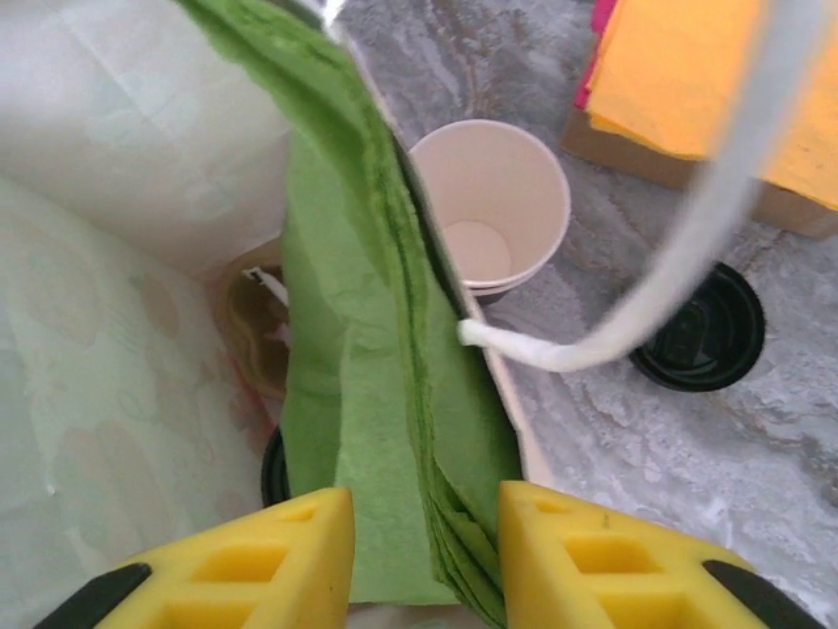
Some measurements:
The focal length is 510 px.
> Would the round black lid at column 709, row 346 make it through a 140mm-wide passage? Reply YES or NO.
YES
> What is the longest measurement of the round black lid at column 709, row 346, in millimetres? A rough figure will do.
Probably 83mm.
> Which is farther from the spot the photo was taken from, the green napkin at column 394, row 416 or the paper cup at column 495, row 184?
The paper cup.
> What's the spatial distance between the round black lid at column 709, row 346 and the green napkin at column 394, row 416, in millimetres? A rough figure will do.
~272mm
